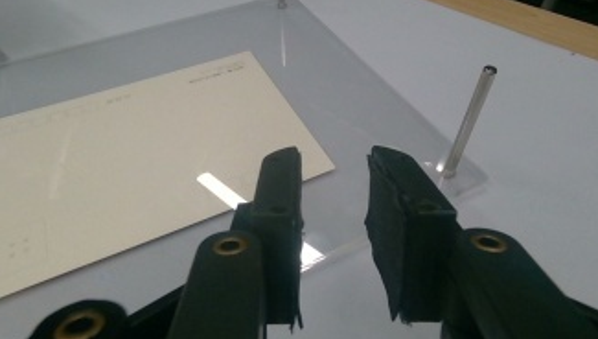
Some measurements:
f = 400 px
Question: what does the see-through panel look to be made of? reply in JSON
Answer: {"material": "clear plastic, possibly acrylic"}

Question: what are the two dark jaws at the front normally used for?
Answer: gripping and picking up objects

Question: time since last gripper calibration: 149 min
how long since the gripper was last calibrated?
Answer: It was last calibrated 149 min ago.

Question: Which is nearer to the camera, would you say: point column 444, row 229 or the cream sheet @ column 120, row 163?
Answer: Point column 444, row 229

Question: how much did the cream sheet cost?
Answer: Can't tell the cream sheet's price from a photo.

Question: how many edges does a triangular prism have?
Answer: nine edges

